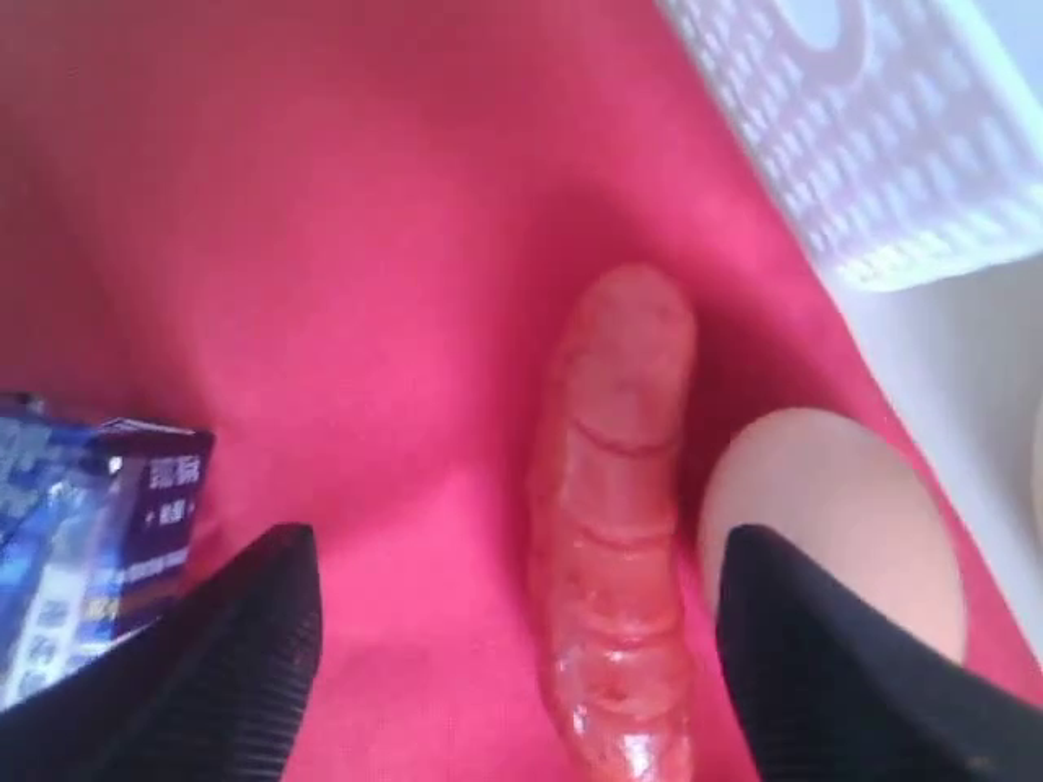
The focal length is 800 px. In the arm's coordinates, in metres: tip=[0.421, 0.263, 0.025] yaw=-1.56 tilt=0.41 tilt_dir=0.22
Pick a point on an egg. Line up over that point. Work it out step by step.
Egg: at (831, 522)
Going straight down, the gripper lands at: (535, 553)
Gap right in the image ≈ 0.047 m
Gap up in the image ≈ 0.009 m
Image right, in the arm's axes = (cos(yaw), sin(yaw)) = (cos(-1.56), sin(-1.56)) = (0.011, -1.000)
Image up, in the arm's axes = (-sin(yaw), cos(yaw)) = (1.000, 0.011)
Move = gap right × image right + gap up × image up = 0.047 × (0.011, -1.000) + 0.009 × (1.000, 0.011) = (0.010, -0.047) m
Target = tip + move = (0.421, 0.263) + (0.010, -0.047) = (0.431, 0.216) m
Length of the move = √(0.010² + (-0.047)²) = 0.048 m
Lined up already (within 0.02 m)? 0.048 ≥ 0.02, so no
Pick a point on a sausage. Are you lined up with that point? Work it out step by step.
Sausage: at (618, 522)
Going straight down, the gripper lands at: (535, 553)
Gap right in the image ≈ 0.014 m
Gap up in the image ≈ 0.007 m
Image right, in the arm's axes = (cos(yaw), sin(yaw)) = (cos(-1.56), sin(-1.56)) = (0.011, -1.000)
Image up, in the arm's axes = (-sin(yaw), cos(yaw)) = (1.000, 0.011)
Move = gap right × image right + gap up × image up = 0.014 × (0.011, -1.000) + 0.007 × (1.000, 0.011) = (0.007, -0.014) m
Target = tip + move = (0.421, 0.263) + (0.007, -0.014) = (0.428, 0.249) m
Length of the move = √(0.007² + (-0.014)²) = 0.016 m
Lined up (within 0.02 m)? 0.016 < 0.02, so yes
